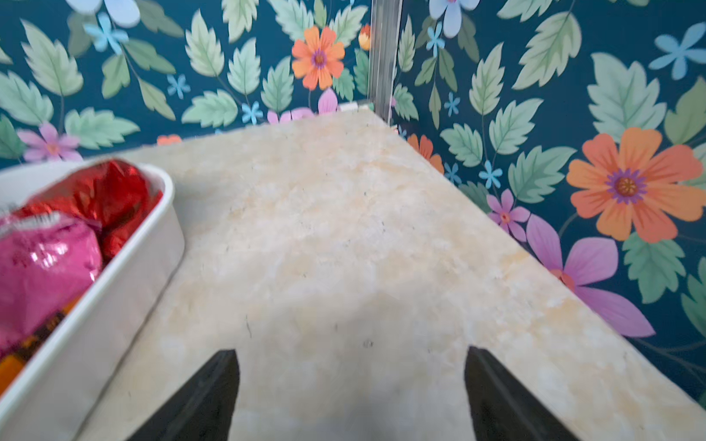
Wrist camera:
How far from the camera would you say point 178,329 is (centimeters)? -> Approx. 20.9 cm.
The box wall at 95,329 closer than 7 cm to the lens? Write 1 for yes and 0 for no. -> 0
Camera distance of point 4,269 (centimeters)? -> Approx. 15.0 cm.
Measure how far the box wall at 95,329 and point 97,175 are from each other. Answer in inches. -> Approx. 4.2 in.
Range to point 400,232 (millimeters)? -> Approx. 292 mm.
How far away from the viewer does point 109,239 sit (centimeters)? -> Approx. 19.5 cm.
